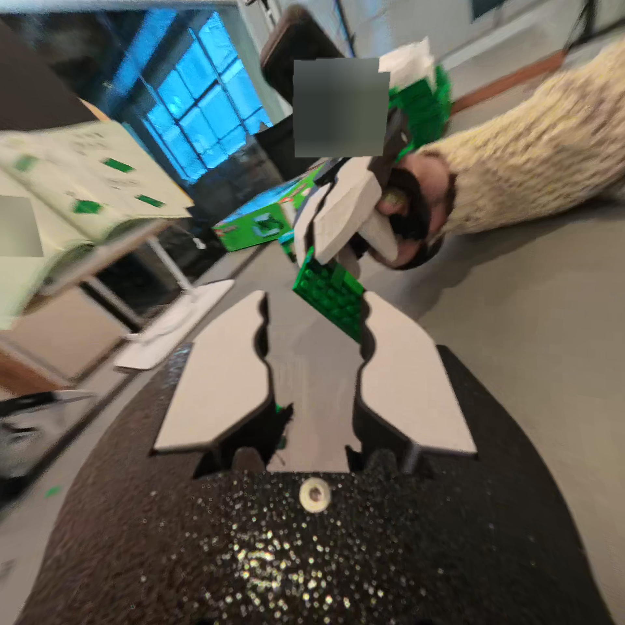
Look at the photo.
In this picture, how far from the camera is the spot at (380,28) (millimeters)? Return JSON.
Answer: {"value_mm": 3042}
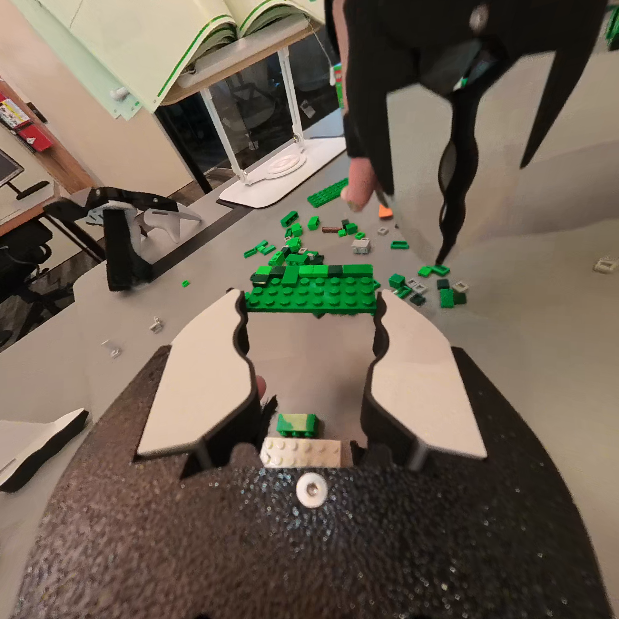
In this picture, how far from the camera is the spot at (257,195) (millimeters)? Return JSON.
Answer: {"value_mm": 423}
